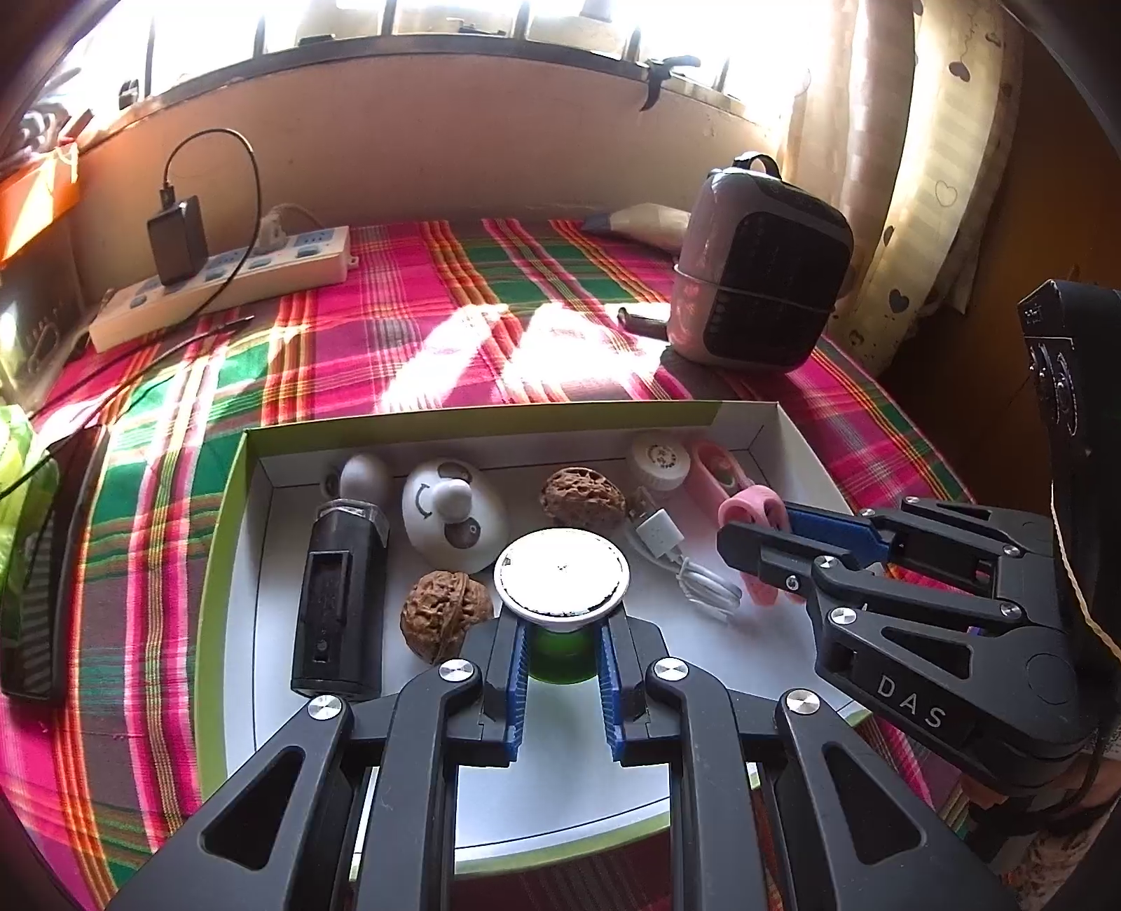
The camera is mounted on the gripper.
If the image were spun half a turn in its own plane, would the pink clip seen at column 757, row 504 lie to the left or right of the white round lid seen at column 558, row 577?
left
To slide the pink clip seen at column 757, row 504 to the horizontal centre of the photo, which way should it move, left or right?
left
